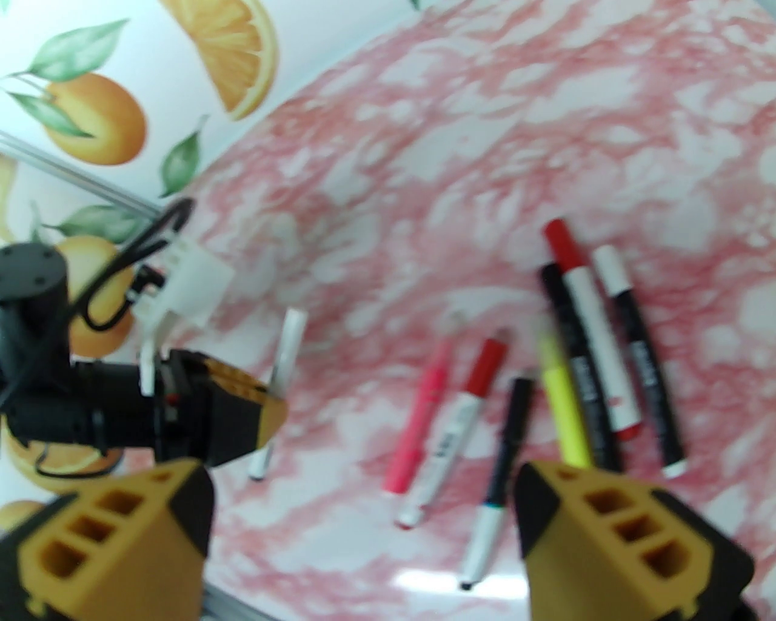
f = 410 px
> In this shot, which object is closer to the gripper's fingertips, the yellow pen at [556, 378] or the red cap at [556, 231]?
yellow pen
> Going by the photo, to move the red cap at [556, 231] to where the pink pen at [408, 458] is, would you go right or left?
left
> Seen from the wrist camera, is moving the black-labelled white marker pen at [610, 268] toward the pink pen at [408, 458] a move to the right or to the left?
left
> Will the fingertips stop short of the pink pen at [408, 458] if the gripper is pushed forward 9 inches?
no
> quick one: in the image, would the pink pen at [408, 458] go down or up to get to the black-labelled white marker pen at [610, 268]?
up
